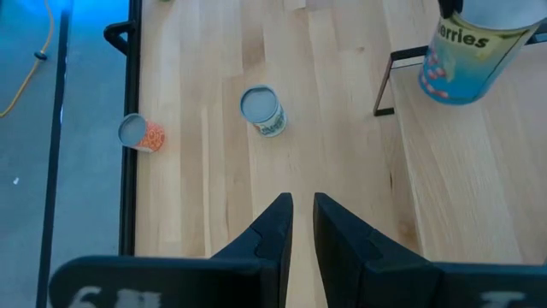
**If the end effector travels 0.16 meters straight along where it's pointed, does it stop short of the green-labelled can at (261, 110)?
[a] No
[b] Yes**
[b] Yes

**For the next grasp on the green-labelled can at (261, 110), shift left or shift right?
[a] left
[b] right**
[a] left

